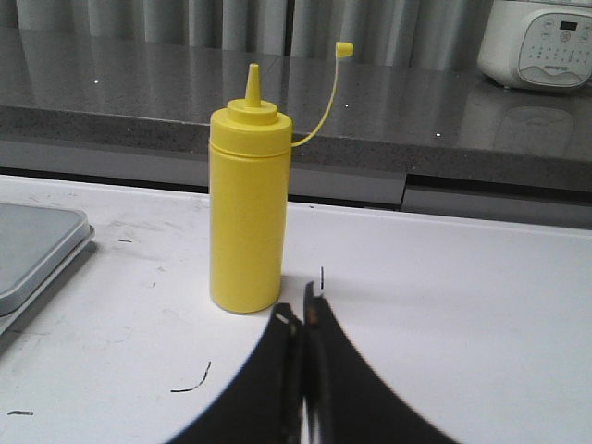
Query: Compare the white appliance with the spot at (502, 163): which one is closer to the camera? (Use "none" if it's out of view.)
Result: the spot at (502, 163)
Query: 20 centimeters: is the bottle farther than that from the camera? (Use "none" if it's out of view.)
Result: yes
